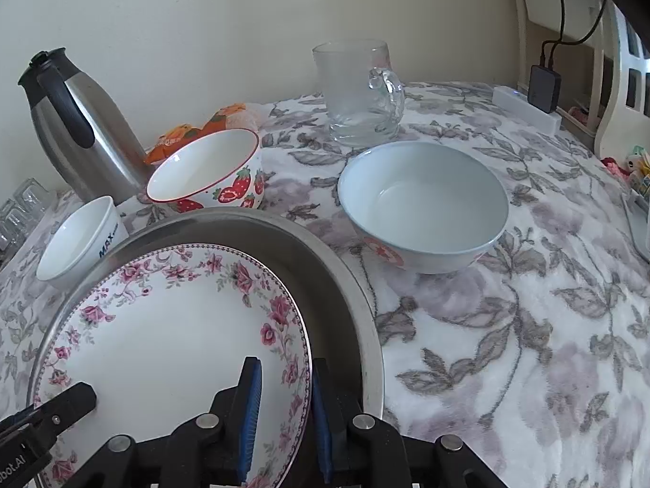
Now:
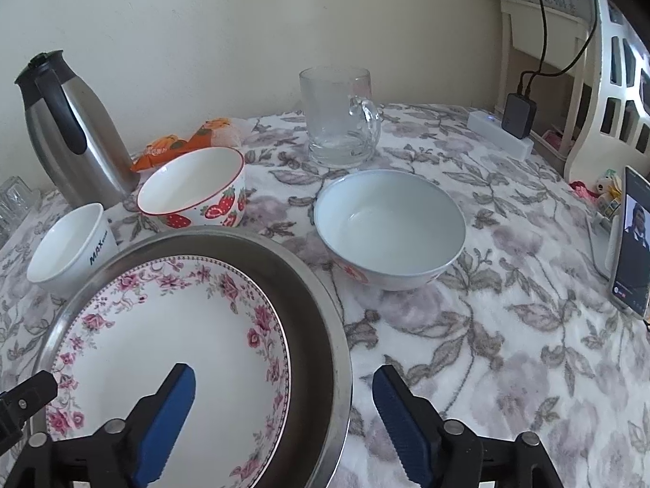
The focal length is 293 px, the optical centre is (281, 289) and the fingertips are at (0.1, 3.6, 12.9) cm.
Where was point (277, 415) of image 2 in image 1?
[294, 422]
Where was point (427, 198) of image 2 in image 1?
[462, 169]
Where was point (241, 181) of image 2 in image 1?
[256, 161]
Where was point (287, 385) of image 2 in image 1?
[307, 387]
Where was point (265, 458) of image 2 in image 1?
[278, 474]
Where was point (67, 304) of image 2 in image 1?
[69, 297]
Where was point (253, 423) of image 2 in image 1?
[264, 432]
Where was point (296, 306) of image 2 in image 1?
[318, 295]
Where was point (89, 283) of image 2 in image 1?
[91, 274]
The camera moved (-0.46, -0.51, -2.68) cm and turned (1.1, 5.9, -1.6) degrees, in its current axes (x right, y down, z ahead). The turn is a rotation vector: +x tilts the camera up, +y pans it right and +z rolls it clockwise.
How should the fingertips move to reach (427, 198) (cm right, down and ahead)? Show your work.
In image 1: (462, 169)
Lens distortion: too large to triangulate
Estimated depth ≈ 21.4 cm
Right of the camera ≈ 12.2 cm
Down from the camera ≈ -7.6 cm
From the fingertips = (right, down, depth) − fingertips = (12.2, -7.6, 21.4) − (0.1, 3.6, 12.9) = (12.1, -11.2, 8.5) cm
Between the fingers? no
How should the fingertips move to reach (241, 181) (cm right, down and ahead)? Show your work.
In image 1: (256, 161)
Lens distortion: too large to triangulate
Estimated depth ≈ 25.3 cm
Right of the camera ≈ -3.7 cm
Down from the camera ≈ -9.9 cm
From the fingertips = (right, down, depth) − fingertips = (-3.7, -9.9, 25.3) − (0.1, 3.6, 12.9) = (-3.8, -13.5, 12.4) cm
Between the fingers? no
